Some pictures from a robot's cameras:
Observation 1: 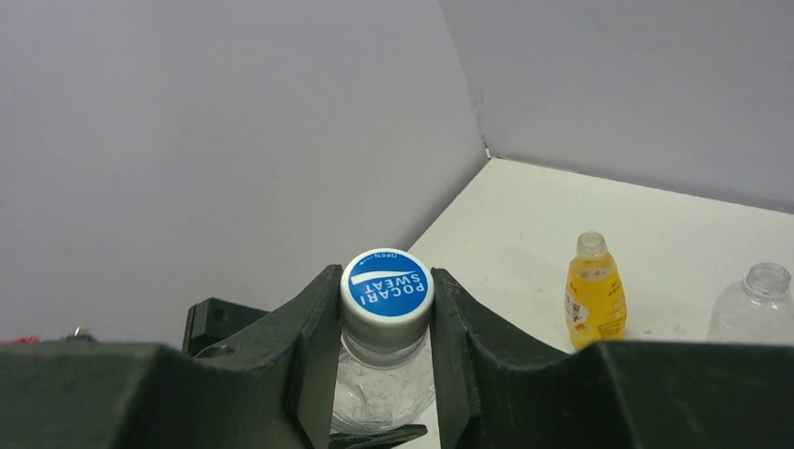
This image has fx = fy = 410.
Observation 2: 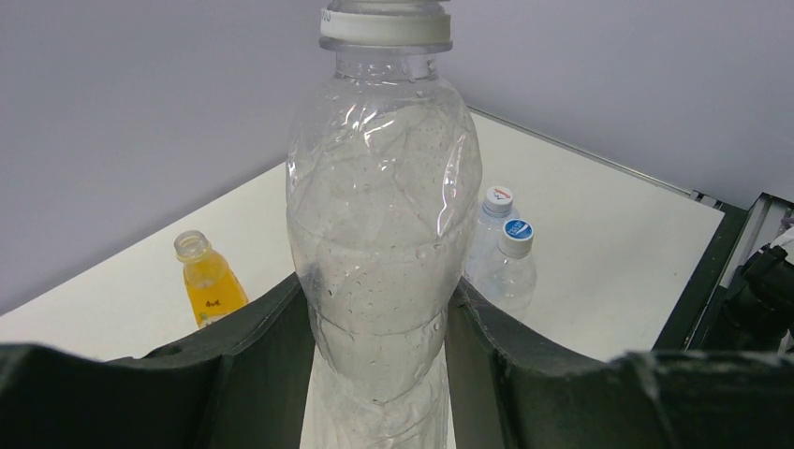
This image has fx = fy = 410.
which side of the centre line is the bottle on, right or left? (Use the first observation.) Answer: right
